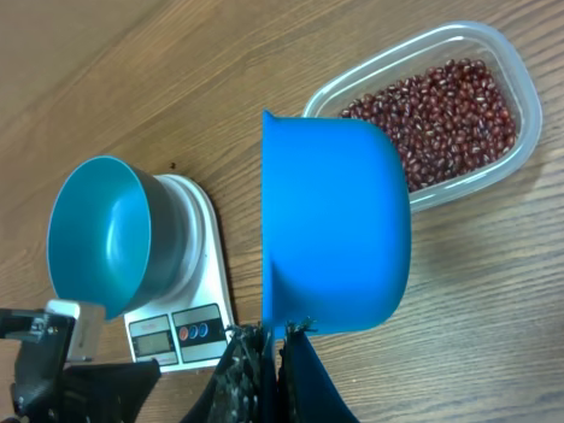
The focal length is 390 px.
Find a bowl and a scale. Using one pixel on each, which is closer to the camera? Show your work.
Bowl: at (465, 39), depth ≈ 27.0 cm
Scale: at (178, 325), depth ≈ 42.6 cm
Compare the depths: 27.0 < 42.6
Answer: bowl
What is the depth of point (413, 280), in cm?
32.8
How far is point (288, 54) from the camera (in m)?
0.42
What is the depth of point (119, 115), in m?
0.55
